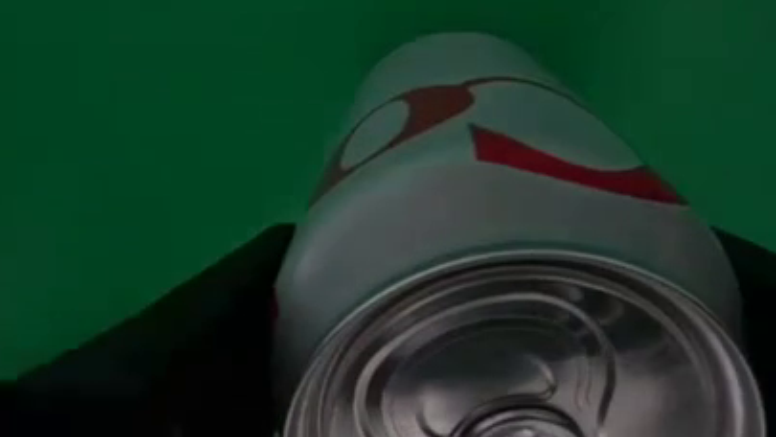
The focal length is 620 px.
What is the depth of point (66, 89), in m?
0.190
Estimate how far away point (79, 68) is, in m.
0.188
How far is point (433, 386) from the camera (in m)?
0.073
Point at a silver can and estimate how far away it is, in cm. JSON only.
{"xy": [506, 294], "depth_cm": 6.9}
